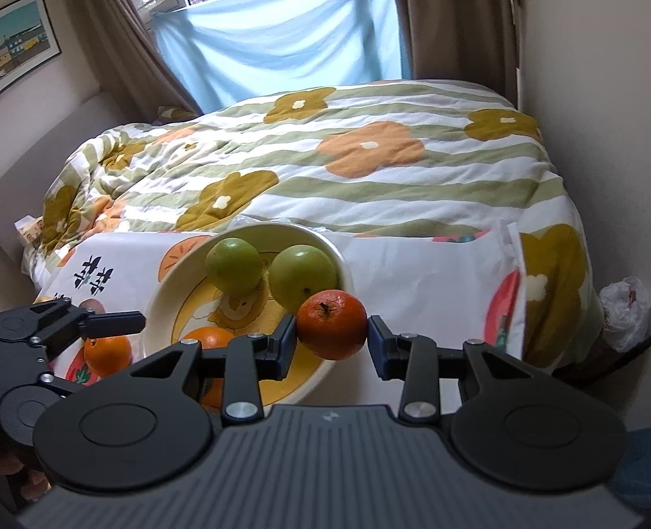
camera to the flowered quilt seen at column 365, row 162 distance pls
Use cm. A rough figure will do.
roughly 73 cm

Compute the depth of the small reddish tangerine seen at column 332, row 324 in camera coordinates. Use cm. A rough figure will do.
roughly 12 cm

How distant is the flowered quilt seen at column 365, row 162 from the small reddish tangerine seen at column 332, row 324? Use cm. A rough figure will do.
roughly 66 cm

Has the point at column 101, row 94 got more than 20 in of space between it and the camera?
yep

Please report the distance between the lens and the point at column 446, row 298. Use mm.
roughly 240 mm

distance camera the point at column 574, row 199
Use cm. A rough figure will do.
roughly 70 cm

